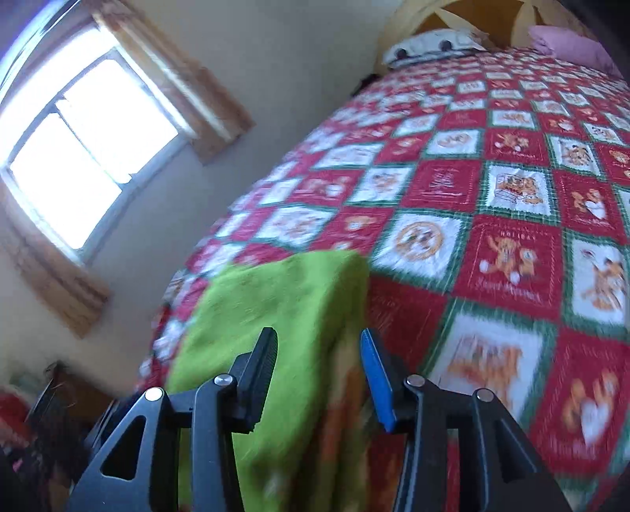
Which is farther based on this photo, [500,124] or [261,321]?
[500,124]

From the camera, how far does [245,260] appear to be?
0.37 metres

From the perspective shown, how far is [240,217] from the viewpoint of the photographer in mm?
518

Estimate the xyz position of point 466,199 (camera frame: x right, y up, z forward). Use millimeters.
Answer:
(154, 75, 207)

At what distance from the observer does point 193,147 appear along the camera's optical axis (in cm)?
106.3

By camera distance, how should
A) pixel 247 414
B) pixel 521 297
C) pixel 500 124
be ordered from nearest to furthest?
pixel 247 414 < pixel 521 297 < pixel 500 124

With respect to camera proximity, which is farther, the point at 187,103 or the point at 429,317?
the point at 187,103

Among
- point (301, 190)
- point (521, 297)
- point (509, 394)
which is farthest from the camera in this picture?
point (301, 190)

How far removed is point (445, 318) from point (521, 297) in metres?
0.06

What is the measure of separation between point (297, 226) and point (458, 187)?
0.23 metres

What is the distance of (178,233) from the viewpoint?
1152 mm

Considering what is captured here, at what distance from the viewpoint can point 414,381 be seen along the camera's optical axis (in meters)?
0.07

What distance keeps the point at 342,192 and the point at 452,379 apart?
0.30 m

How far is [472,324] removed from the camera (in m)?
0.14

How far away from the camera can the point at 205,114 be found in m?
0.95

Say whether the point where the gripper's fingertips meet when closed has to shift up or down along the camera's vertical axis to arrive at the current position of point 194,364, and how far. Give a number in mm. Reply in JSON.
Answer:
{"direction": "down", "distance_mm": 42}

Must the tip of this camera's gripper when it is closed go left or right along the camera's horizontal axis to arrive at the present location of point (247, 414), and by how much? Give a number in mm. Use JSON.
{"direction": "left", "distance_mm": 22}

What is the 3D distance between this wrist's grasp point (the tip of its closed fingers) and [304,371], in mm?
23

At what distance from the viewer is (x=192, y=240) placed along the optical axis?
121.0 centimetres

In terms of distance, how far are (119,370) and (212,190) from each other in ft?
3.91

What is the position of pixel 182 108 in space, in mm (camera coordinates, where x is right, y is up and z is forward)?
(-704, 867, 912)

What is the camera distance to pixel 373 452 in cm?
12.1

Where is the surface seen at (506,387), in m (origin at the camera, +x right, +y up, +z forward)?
(0.117, -0.071, 0.103)

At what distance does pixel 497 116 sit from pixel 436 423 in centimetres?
43.4

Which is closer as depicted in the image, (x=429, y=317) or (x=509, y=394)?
(x=509, y=394)

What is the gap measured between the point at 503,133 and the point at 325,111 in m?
1.65

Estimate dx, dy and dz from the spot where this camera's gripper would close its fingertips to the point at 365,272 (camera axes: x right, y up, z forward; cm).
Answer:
(3.7, 3.7, 5.6)
